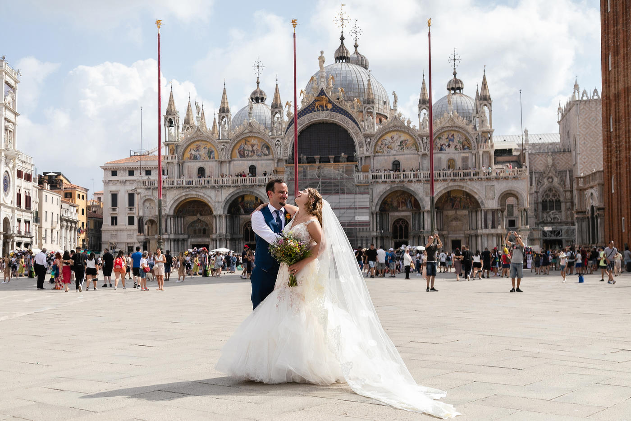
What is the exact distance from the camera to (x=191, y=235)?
51.5m

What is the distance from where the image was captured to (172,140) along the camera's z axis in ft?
174

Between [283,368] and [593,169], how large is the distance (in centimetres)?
5837

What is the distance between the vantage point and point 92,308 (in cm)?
1427

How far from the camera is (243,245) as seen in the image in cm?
4975

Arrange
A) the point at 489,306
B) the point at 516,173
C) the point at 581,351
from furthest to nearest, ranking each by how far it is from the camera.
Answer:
1. the point at 516,173
2. the point at 489,306
3. the point at 581,351

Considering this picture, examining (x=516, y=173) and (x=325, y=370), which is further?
(x=516, y=173)

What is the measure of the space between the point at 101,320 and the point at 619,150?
106 feet

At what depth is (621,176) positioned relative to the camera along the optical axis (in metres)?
35.7

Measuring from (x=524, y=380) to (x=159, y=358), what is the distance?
149 inches

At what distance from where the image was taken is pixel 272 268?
6.41 metres

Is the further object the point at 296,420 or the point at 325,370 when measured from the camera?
the point at 325,370

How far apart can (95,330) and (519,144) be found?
7381cm

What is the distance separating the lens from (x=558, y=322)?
10.1 m

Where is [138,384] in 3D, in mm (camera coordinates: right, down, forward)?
(-1537, 1509, 5762)

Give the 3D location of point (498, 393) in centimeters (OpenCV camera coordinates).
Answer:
(144, 144, 524)

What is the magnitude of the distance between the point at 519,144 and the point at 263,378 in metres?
76.6

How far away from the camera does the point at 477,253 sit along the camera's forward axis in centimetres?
2809

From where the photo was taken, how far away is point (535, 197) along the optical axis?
6297 centimetres

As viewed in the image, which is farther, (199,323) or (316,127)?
(316,127)

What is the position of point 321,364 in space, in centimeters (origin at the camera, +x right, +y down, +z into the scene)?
(5, 131, 562)

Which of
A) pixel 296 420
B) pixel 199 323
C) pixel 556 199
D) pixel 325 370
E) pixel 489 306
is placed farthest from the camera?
pixel 556 199

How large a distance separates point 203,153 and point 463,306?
40.7m
